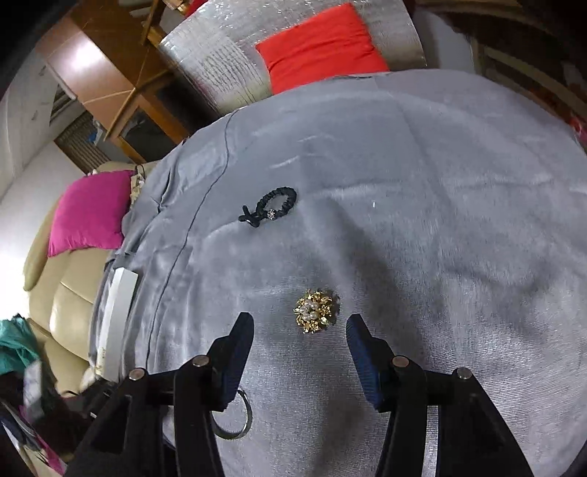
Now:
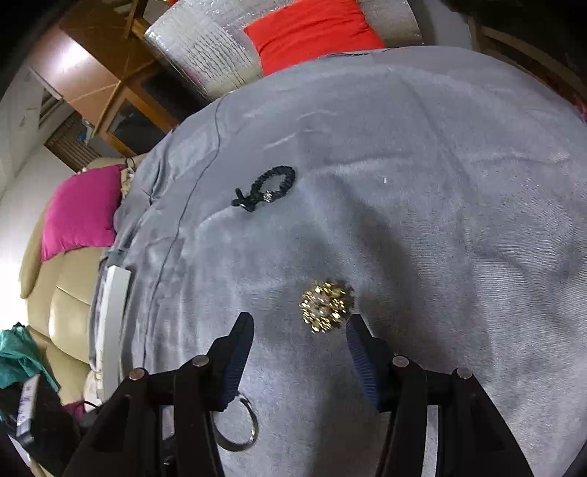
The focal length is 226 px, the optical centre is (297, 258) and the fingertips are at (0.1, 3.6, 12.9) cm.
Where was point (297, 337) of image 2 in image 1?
[290, 337]
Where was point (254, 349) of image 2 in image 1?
[253, 347]
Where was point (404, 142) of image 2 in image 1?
[395, 169]
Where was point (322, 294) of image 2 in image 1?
[313, 301]
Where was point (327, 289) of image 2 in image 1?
[317, 297]
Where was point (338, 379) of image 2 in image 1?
[324, 374]
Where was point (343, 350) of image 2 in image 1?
[330, 349]
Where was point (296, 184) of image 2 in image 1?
[296, 205]
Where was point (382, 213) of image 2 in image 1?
[369, 233]
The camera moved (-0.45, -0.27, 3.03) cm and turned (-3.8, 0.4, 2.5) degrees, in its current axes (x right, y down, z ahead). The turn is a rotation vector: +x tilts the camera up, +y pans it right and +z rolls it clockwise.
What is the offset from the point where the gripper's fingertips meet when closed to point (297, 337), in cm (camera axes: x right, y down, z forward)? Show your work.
Match in image 1: (290, 337)
Lens distortion: small
Without the rotation = (290, 337) rotated by (3.8, -0.4, -2.5) degrees = (292, 321)
Shift in y = 321 - 337 = -16 px
Pixels from centre = 321 - 258 = 63 px
Depth = (focal length * move down - pixels from centre * move ahead) / shift = (226 * (-0.27) - 63 * 3.03) / (-16) = (-61.02 - 190.89) / (-16) = -251.91 / (-16) = 15.7 cm
Right of the camera ≈ 0.0 cm
Down from the camera ≈ 5.8 cm
Offset = (right, down, depth) - fingertips = (0.0, 5.8, 15.7) - (0.1, 3.6, 12.9) = (-0.1, 2.2, 2.8) cm
Is that point where the fingertips would close? no
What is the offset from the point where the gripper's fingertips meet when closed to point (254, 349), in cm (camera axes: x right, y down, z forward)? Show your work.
Match in image 1: (253, 347)
Lens distortion: small
Without the rotation = (253, 347) rotated by (3.8, -0.4, -2.5) degrees = (256, 332)
Shift in y = 332 - 349 = -17 px
Pixels from centre = 332 - 258 = 74 px
Depth = (focal length * move down - pixels from centre * move ahead) / shift = (226 * (-0.27) - 74 * 3.03) / (-17) = (-61.02 - 224.22) / (-17) = -285.24 / (-17) = 16.8 cm
Right of the camera ≈ -3.4 cm
Down from the camera ≈ 7.3 cm
Offset = (right, down, depth) - fingertips = (-3.4, 7.3, 16.8) - (0.1, 3.6, 12.9) = (-3.5, 3.7, 3.9) cm
Is that point where the fingertips would close? no
